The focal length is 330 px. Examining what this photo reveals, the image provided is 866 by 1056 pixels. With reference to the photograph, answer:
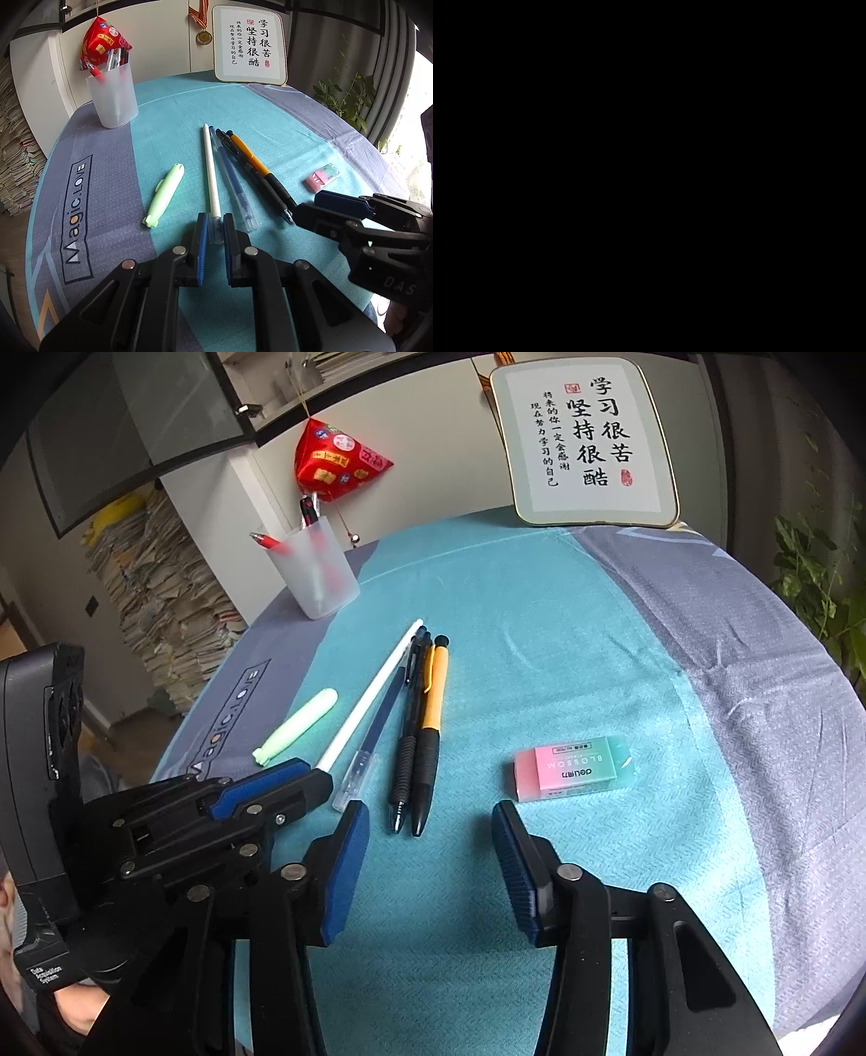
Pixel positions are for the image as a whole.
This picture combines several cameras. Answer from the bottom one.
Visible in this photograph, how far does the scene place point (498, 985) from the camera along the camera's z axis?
8.3 cm

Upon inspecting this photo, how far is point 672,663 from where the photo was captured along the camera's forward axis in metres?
0.141

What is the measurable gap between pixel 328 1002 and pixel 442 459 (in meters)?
0.764

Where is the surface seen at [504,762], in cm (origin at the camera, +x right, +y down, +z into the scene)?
(3.2, 1.7, 14.2)

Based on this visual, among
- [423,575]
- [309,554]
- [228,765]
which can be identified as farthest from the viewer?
[423,575]

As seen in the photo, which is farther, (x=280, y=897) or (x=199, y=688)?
(x=199, y=688)

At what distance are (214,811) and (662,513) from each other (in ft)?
1.464

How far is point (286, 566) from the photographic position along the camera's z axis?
282 millimetres

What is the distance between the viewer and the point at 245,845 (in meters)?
0.101

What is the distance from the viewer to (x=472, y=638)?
212 millimetres

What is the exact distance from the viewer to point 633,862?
9.4 centimetres

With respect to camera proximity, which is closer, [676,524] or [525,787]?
[525,787]

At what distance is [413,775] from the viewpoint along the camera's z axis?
0.145 m

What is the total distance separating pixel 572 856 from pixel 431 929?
0.057 metres

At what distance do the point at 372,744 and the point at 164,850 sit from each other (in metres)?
0.115

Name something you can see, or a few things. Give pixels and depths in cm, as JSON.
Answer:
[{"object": "pink-green eraser", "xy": [574, 769], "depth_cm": 11.8}]

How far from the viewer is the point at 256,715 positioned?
24.2 cm

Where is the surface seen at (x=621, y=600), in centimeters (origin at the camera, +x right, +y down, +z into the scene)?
(13.0, -8.2, 18.9)
